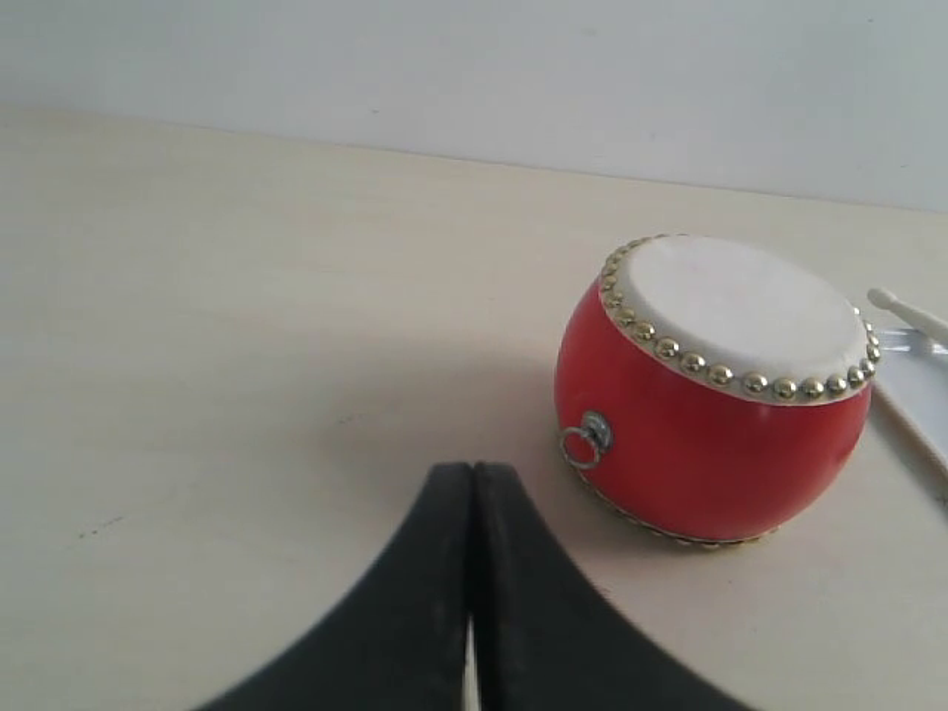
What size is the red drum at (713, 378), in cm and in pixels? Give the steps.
Real size: about 14.4 cm
Edges: (647, 527), (770, 254)
Size in the image = sqrt((770 - 647)^2 + (527 - 254)^2) = 299 px
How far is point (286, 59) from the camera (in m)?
0.624
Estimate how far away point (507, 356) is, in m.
0.444
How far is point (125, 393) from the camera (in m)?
0.373
